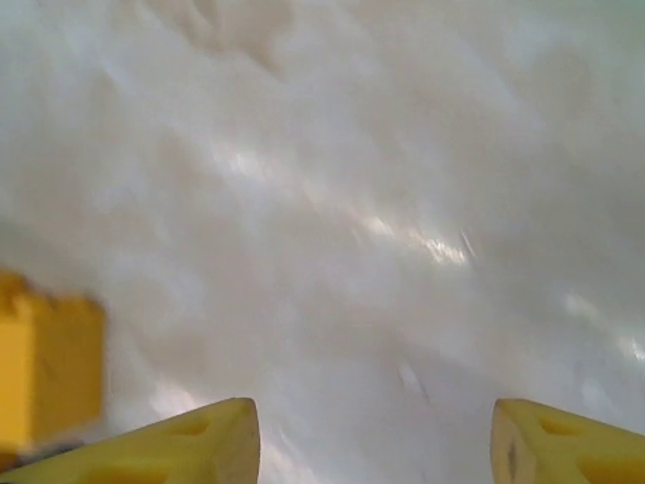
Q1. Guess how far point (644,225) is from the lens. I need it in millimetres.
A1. 148 millimetres

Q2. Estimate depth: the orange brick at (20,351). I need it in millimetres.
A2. 175 millimetres

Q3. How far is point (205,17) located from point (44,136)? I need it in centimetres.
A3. 7.7 centimetres

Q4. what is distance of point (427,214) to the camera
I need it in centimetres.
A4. 16.8 centimetres

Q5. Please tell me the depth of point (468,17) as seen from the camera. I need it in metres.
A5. 0.165 metres

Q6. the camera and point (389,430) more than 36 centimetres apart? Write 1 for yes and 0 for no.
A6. 0

